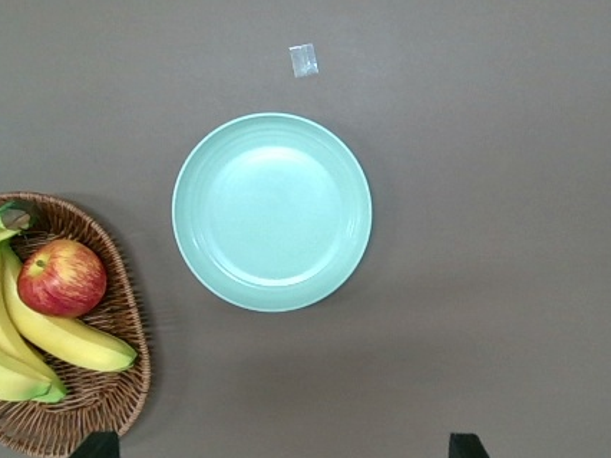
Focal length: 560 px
Is the strip of image to the left of the red apple wider than the strip to its right?

no

To protect a centred gripper from the red apple, on which side should a bumper pad go, right or left?

left

